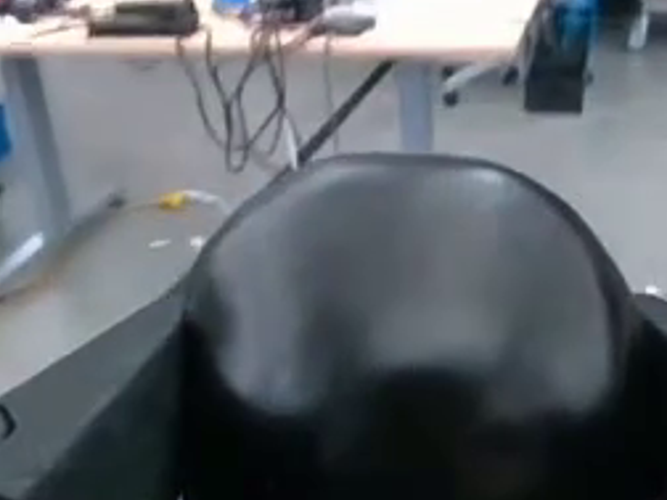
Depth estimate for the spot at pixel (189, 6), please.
1969 millimetres
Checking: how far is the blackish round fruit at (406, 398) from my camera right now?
83 millimetres
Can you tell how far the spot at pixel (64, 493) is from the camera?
67 millimetres
